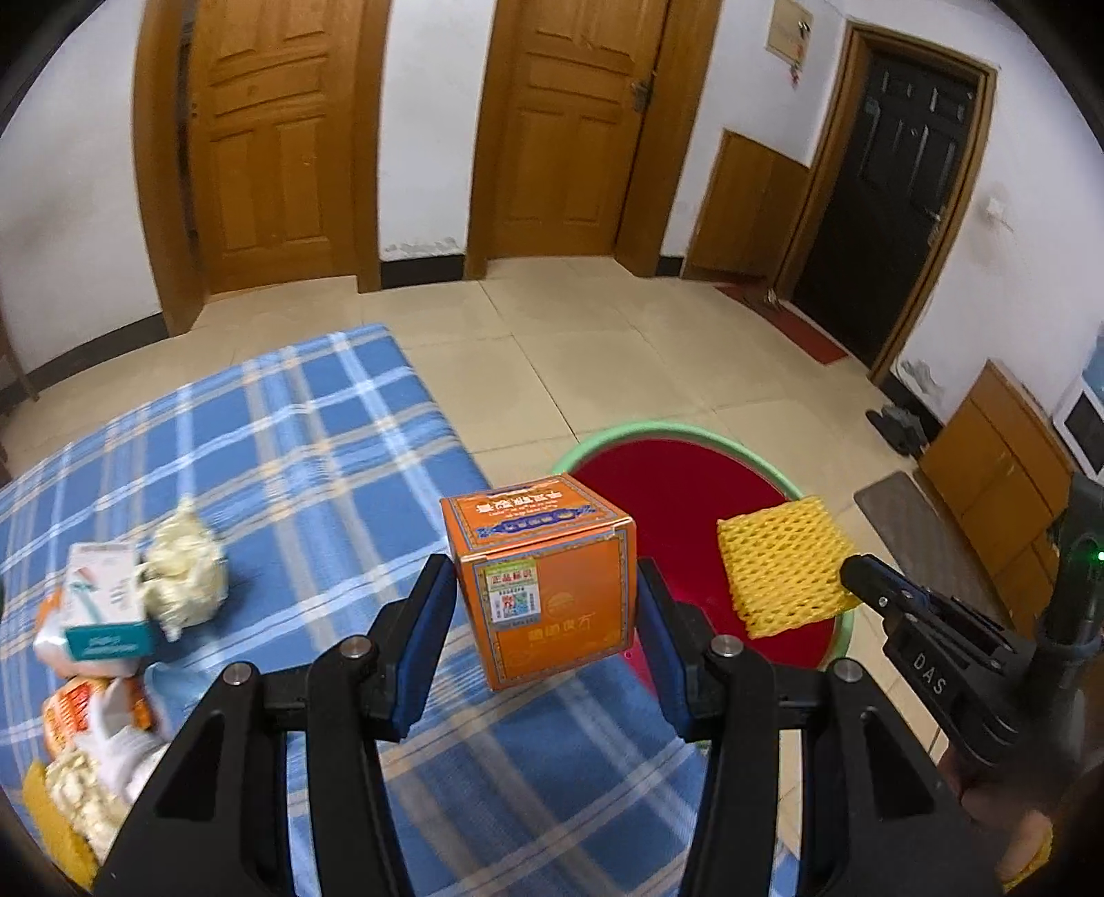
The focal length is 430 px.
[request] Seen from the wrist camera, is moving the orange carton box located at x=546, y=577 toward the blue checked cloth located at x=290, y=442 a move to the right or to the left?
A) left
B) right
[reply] A)
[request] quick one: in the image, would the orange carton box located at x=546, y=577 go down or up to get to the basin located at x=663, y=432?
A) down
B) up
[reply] B)
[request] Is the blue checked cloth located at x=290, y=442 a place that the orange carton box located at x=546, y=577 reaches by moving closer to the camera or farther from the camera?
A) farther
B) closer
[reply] A)
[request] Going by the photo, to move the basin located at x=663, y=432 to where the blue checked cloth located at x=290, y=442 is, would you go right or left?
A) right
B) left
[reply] B)
